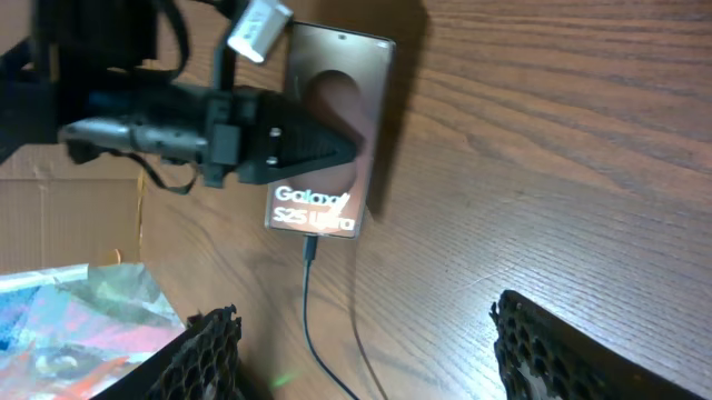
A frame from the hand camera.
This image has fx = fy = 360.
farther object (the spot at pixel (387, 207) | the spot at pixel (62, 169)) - The spot at pixel (62, 169).
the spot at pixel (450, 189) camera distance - 274 mm.
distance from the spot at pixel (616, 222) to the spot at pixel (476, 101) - 116 mm.
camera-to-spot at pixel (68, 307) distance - 814 mm.
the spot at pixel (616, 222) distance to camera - 201 mm.
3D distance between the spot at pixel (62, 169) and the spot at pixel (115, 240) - 196 mm.
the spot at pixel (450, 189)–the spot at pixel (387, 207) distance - 63 mm.
